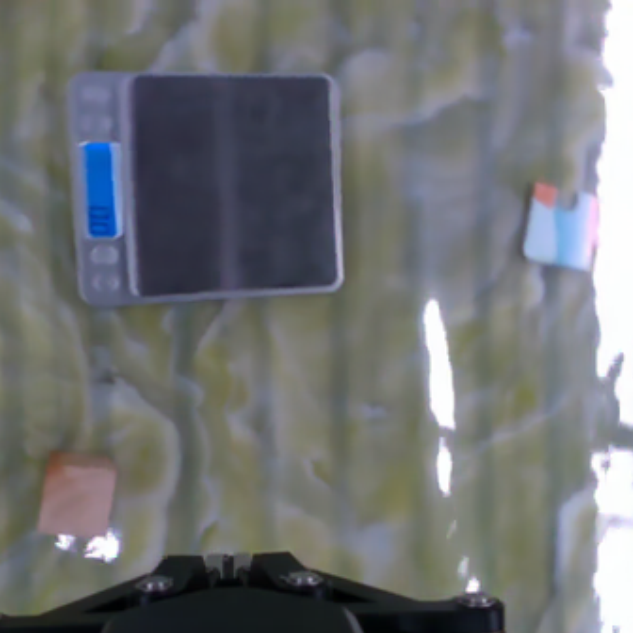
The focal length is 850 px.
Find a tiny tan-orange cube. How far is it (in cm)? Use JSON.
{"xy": [80, 477], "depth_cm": 38.4}
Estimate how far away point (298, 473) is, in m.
0.436
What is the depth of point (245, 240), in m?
0.409
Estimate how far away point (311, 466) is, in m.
0.437
